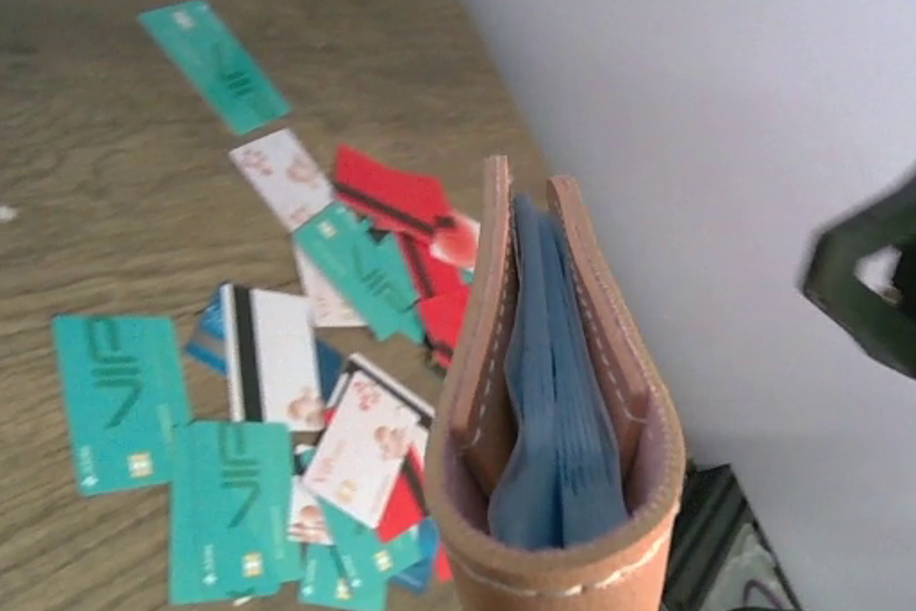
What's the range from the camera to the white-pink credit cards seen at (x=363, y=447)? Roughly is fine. around 43 cm
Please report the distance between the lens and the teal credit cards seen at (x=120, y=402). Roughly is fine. around 33 cm
